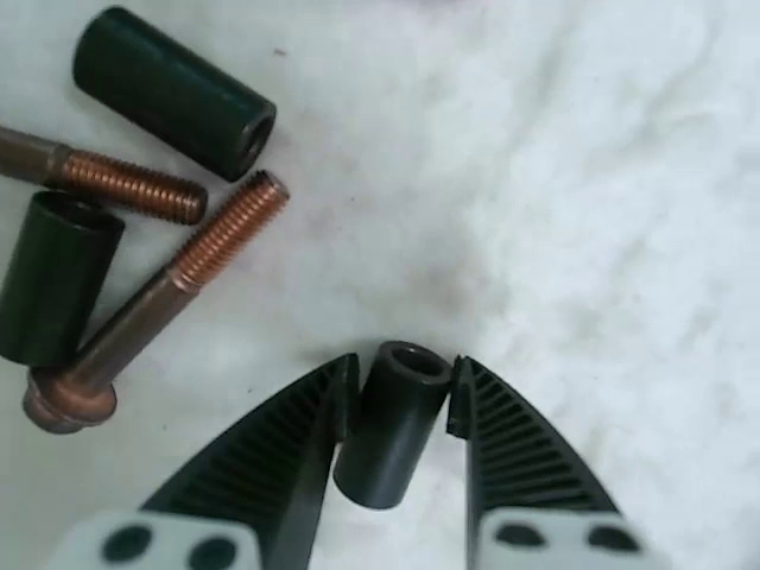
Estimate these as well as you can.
the black sleeve at [391, 434] grasp width: 1.7 cm
length (the black sleeve at [391, 434]): 4.0 cm
the black sleeve at [391, 434] depth: 12.1 cm
